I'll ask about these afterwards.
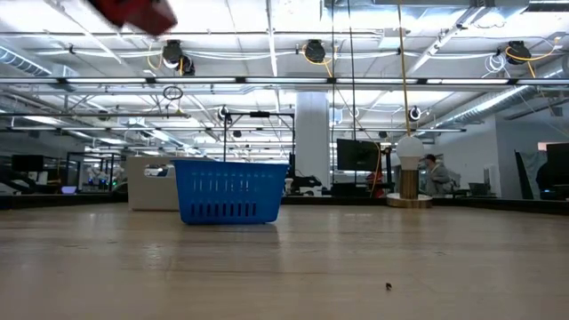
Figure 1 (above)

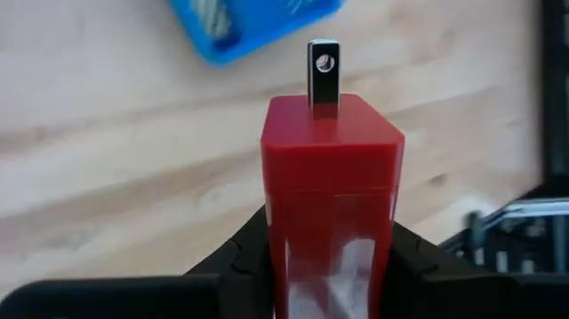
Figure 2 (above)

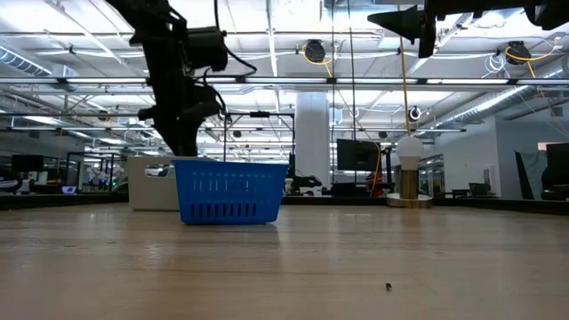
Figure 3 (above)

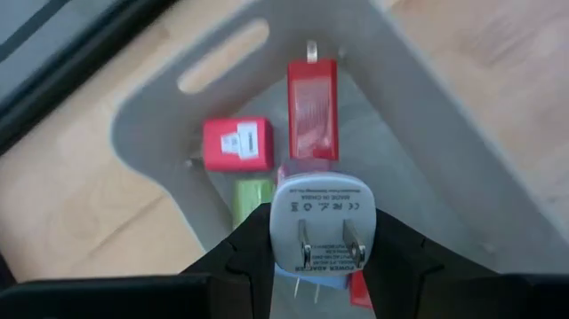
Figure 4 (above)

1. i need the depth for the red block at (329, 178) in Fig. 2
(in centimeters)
5.8
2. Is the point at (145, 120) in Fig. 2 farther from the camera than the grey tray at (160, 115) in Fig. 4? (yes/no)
Yes
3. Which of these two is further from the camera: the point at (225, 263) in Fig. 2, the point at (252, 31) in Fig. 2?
point at (252, 31) in Fig. 2
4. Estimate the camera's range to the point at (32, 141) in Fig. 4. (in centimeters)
22.9
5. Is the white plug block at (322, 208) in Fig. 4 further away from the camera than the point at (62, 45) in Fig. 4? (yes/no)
No
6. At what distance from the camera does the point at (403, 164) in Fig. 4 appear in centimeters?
18.8
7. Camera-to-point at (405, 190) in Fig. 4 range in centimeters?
18.7
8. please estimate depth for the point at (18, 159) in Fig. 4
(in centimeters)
22.9
